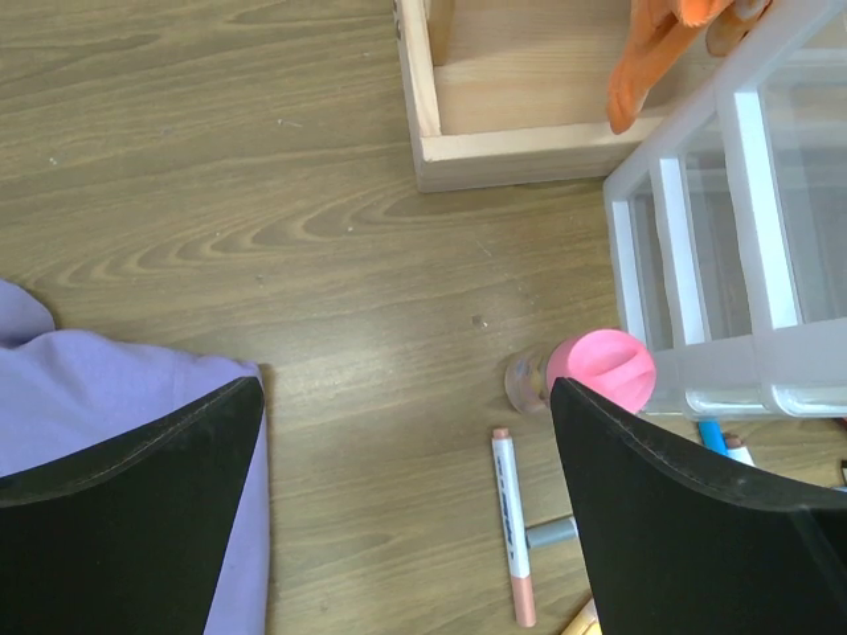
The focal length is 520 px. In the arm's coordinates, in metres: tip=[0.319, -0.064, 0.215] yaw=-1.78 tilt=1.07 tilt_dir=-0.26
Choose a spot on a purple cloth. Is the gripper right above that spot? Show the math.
Purple cloth: pixel (98, 386)
Where the gripper would land: (394, 409)
Gap right in the image ≈ -0.168 m
Gap up in the image ≈ 0.011 m
Image right, in the arm's axes = (cos(yaw), sin(yaw)) = (cos(-1.78), sin(-1.78)) = (-0.208, -0.978)
Image up, in the arm's axes = (-sin(yaw), cos(yaw)) = (0.978, -0.208)
Move = gap right × image right + gap up × image up = -0.168 × (-0.208, -0.978) + 0.011 × (0.978, -0.208) = (0.046, 0.162) m
New position = tip + move = (0.319, -0.064) + (0.046, 0.162) = (0.365, 0.098) m
Length of the move = √(0.046² + 0.162²) = 0.168 m
Lined up (within 0.02 m)? 0.168 ≥ 0.02, so no
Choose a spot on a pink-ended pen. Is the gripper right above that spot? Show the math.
Pink-ended pen: pixel (504, 449)
Where the gripper would land: (394, 409)
Gap right in the image ≈ 0.071 m
Gap up in the image ≈ -0.026 m
Image right, in the arm's axes = (cos(yaw), sin(yaw)) = (cos(-1.78), sin(-1.78)) = (-0.208, -0.978)
Image up, in the arm's axes = (-sin(yaw), cos(yaw)) = (0.978, -0.208)
Move = gap right × image right + gap up × image up = 0.071 × (-0.208, -0.978) + (-0.026) × (0.978, -0.208) = (-0.040, -0.064) m
New position = tip + move = (0.319, -0.064) + (-0.040, -0.064) = (0.279, -0.128) m
Length of the move = √((-0.040)² + (-0.064)²) = 0.075 m
Lined up (within 0.02 m)? 0.075 ≥ 0.02, so no
